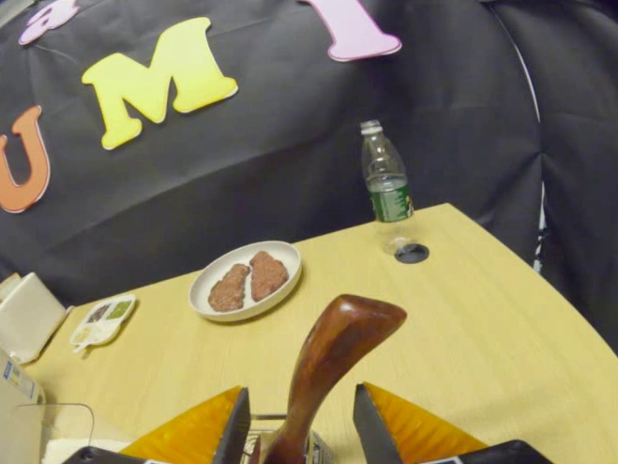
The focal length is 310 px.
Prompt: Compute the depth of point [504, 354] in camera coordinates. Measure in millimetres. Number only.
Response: 233

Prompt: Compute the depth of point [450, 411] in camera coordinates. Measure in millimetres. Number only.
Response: 198

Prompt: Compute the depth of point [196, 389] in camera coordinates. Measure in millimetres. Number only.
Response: 304

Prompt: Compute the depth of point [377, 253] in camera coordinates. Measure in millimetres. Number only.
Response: 487

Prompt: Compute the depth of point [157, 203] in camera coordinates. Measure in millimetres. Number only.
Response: 652

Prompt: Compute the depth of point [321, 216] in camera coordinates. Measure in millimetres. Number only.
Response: 710

